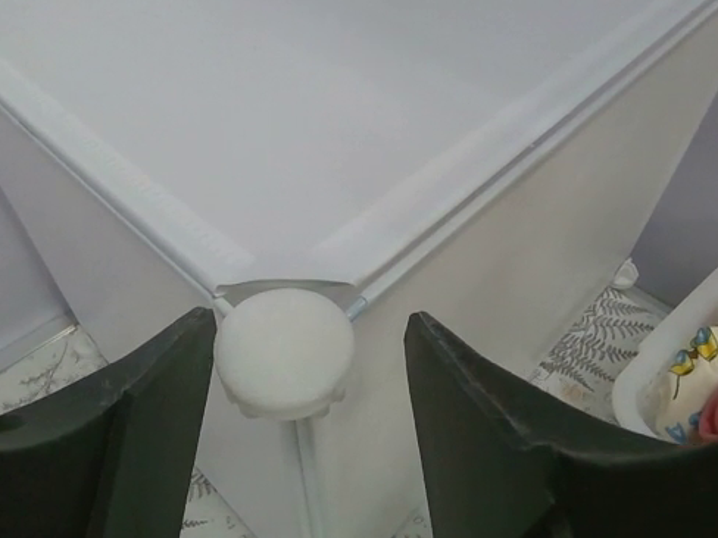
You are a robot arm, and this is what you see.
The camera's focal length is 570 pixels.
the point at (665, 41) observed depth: 263 mm.
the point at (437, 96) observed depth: 222 mm.
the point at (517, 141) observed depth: 204 mm.
